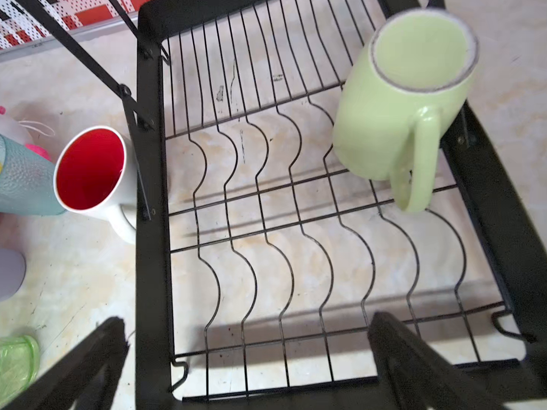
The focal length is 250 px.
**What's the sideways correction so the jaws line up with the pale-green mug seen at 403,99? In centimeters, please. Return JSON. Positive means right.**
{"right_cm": 9.2}

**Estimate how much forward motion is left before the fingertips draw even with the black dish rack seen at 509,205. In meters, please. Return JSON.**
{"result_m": 0.093}

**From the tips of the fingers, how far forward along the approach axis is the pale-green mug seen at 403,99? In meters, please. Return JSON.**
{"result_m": 0.096}

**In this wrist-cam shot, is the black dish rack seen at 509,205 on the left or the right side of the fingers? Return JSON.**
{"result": "right"}

